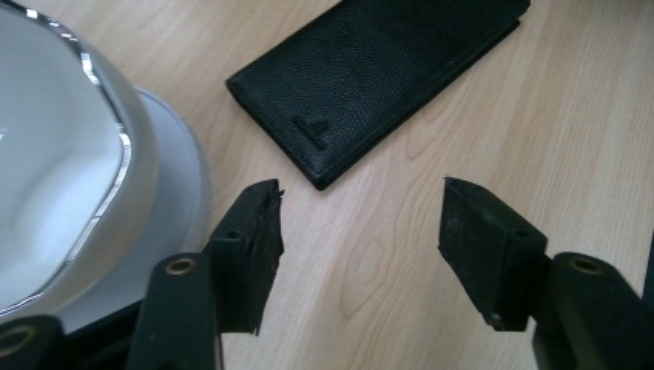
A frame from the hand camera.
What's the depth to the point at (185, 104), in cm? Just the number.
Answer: 22.5
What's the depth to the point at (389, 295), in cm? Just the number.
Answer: 17.6
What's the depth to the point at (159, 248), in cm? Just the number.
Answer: 17.8
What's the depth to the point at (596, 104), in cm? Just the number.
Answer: 20.7
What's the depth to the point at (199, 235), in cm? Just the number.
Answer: 18.8
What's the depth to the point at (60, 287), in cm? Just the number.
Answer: 12.1
